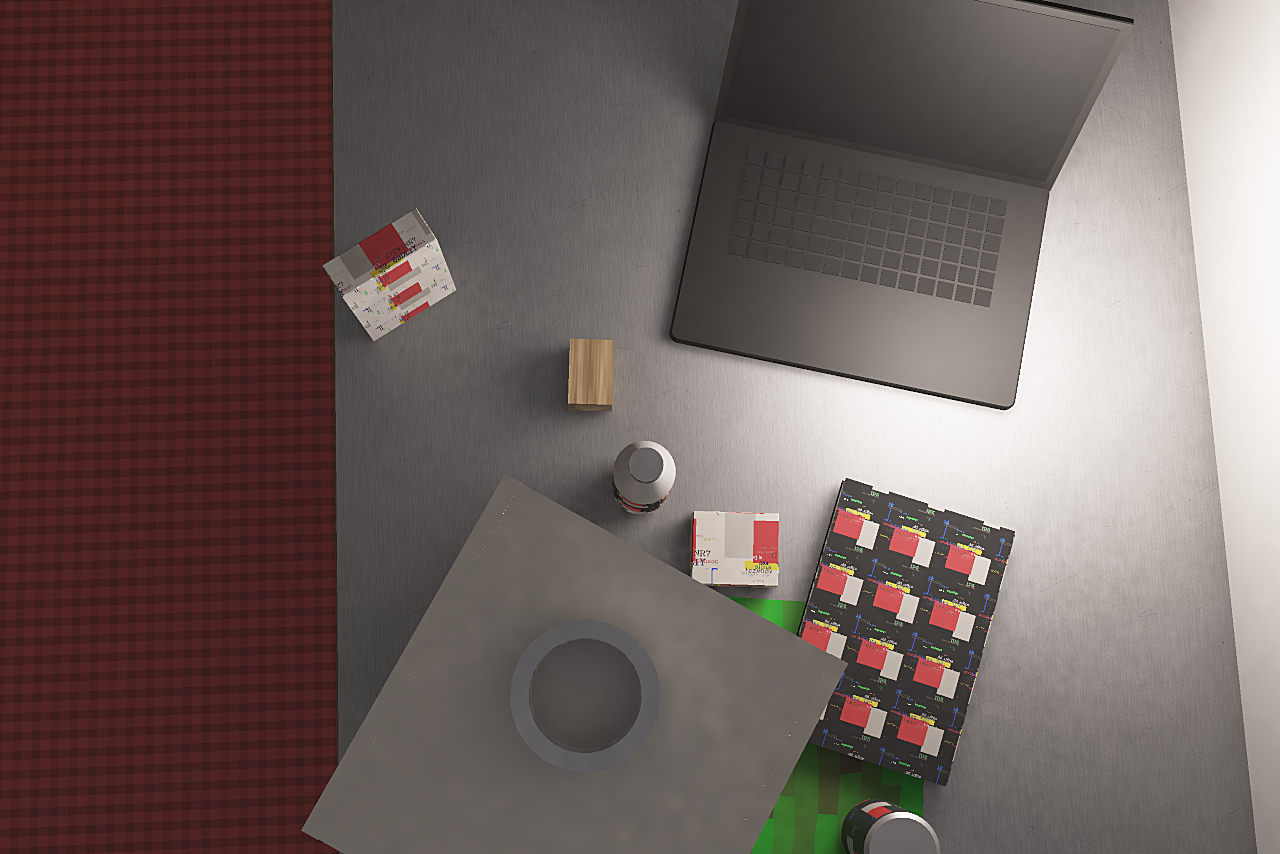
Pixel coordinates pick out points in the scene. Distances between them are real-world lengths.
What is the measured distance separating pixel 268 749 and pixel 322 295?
0.67 metres

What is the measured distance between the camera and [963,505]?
1.40 metres

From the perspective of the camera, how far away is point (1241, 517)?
1359mm

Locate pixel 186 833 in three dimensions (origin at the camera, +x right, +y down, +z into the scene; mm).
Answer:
(-641, 575, 2026)

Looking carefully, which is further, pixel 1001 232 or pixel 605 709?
pixel 1001 232

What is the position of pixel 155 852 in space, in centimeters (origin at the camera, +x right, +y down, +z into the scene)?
(-68.3, 60.0, 202.1)

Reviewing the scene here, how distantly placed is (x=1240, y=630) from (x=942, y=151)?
54.4 cm

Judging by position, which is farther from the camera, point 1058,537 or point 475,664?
point 1058,537

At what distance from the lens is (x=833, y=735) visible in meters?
1.33

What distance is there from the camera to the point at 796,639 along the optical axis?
40.10 inches

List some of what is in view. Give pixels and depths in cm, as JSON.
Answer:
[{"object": "block", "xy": [590, 375], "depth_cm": 136.4}, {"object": "box", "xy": [734, 549], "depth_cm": 135.1}]

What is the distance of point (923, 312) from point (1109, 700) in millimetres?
413

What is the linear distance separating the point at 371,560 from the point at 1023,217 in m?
0.72

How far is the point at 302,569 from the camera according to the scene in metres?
2.09

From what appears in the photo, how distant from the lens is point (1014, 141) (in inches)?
54.79

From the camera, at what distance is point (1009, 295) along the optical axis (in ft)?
4.65

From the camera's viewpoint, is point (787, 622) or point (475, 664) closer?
point (475, 664)

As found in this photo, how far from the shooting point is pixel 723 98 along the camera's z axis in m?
1.41
